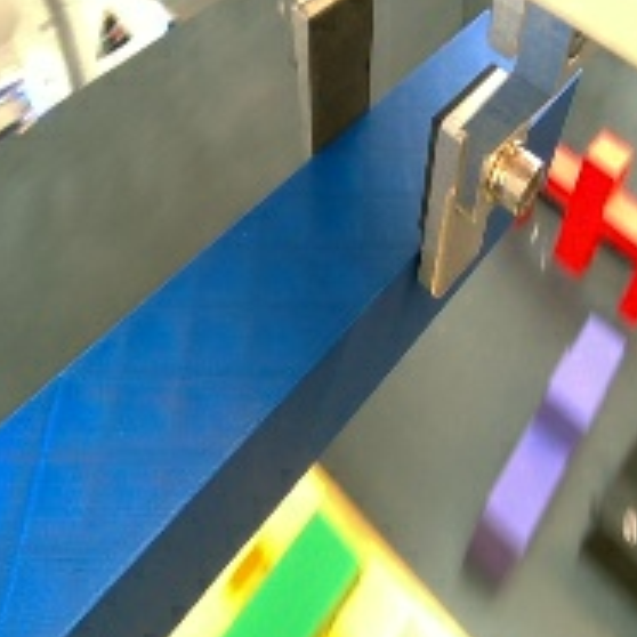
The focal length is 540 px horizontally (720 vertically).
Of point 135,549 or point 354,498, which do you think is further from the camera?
point 354,498

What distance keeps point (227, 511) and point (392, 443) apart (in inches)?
12.71

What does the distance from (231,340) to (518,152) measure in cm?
7.6

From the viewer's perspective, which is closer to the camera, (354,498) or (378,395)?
(354,498)

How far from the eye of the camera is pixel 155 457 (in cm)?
11.9

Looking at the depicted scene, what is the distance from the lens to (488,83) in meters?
0.126

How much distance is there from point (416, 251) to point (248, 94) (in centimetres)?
35.9

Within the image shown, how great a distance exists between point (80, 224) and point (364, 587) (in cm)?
27.9

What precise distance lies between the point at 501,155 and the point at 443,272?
3.1cm

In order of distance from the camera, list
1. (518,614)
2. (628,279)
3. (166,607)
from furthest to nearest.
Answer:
1. (628,279)
2. (518,614)
3. (166,607)

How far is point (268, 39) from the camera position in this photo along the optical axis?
477mm

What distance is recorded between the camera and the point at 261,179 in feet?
1.566

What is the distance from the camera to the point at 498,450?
1.413 ft

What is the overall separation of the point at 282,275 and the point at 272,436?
3.3 cm

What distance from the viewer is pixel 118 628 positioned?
115 mm

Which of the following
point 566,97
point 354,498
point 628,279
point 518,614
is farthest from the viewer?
point 628,279

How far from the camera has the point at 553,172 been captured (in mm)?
484

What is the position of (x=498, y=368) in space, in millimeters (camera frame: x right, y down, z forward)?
(160, 33, 467)

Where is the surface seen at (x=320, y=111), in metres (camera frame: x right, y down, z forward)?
(0.001, -0.047, 0.161)

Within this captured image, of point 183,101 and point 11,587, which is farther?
point 183,101

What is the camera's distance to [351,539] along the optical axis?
34.8 centimetres

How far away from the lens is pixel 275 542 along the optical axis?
35.0 cm

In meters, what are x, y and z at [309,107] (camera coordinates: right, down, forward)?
(-0.002, -0.047, 0.158)
